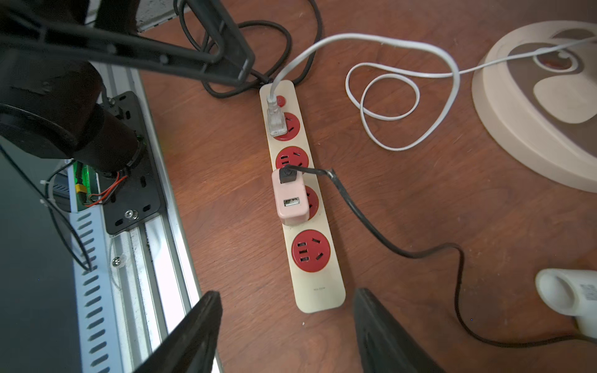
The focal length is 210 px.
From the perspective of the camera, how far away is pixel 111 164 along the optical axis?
0.250m

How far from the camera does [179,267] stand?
0.233 m

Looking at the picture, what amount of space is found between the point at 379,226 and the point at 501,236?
0.385 ft

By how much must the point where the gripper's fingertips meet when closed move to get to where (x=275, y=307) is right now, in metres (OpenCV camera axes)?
(-0.013, 0.066, 0.115)

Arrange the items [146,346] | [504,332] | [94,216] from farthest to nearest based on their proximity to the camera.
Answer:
1. [94,216]
2. [146,346]
3. [504,332]

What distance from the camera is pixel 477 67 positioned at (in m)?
0.250

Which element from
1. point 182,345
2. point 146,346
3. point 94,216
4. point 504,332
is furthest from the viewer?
point 94,216

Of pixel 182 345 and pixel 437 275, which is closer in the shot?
pixel 182 345

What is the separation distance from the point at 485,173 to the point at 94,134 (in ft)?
1.393

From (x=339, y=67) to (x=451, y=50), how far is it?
0.153 metres

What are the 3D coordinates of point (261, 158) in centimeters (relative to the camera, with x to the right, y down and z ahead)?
(-3.4, -2.9, 26.3)

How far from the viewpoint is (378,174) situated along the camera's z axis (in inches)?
9.55

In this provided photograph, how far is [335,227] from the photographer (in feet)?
0.750

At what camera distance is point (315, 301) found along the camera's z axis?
0.603ft

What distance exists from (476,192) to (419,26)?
23.7cm

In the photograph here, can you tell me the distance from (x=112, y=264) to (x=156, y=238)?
0.050 meters

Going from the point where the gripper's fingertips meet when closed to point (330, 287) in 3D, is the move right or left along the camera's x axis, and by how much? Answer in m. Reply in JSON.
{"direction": "right", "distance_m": 0.037}

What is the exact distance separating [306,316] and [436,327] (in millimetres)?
120

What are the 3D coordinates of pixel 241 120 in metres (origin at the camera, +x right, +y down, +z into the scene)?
(-0.064, -0.079, 0.284)

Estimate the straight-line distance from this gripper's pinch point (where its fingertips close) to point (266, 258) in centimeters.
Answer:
13.6

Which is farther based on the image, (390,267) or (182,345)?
(390,267)

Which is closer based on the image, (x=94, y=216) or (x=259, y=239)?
(x=259, y=239)

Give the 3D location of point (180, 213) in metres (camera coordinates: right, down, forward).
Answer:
(-0.130, 0.033, 0.252)

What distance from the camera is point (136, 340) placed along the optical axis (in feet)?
0.695

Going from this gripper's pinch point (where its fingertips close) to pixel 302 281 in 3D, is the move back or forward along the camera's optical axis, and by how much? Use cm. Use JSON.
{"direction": "forward", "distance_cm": 9.5}

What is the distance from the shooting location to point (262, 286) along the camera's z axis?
21.7cm

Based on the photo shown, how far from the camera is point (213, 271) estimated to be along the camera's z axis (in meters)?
0.228
